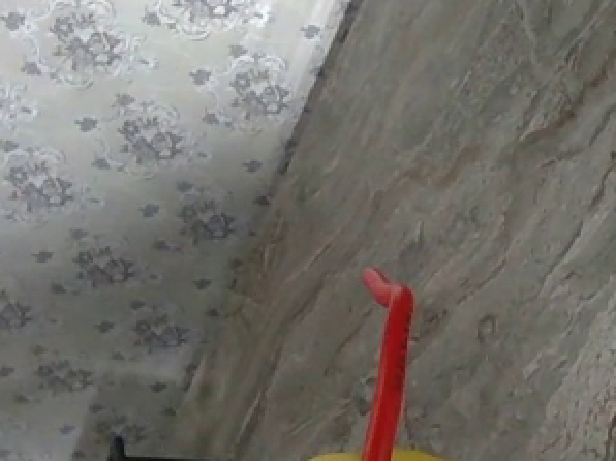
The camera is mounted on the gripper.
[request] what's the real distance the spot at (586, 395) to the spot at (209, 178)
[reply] The distance is about 383 millimeters.
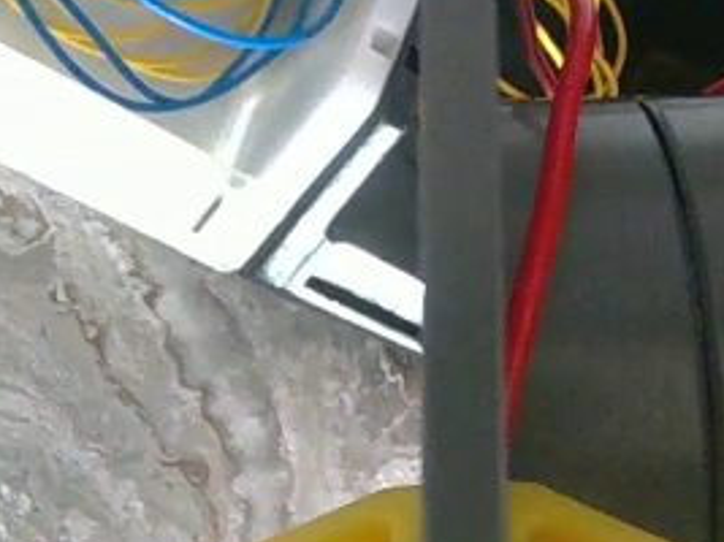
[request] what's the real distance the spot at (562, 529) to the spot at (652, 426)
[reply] The distance is about 30 millimeters.
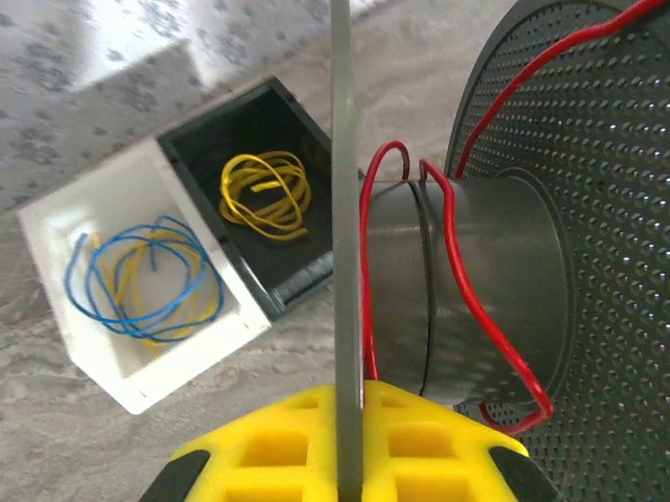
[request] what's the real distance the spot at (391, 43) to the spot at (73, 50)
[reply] The distance is about 333 millimeters.
